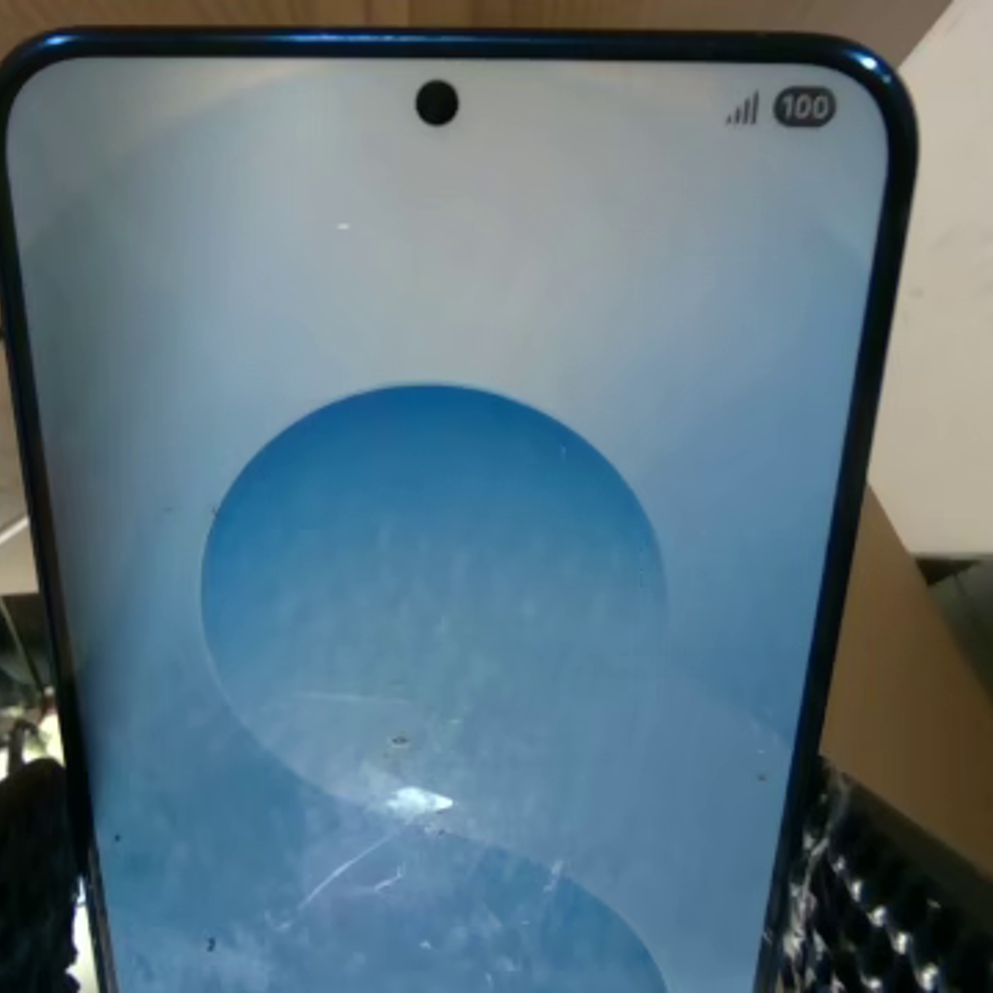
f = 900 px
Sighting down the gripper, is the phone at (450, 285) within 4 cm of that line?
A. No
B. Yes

A. No

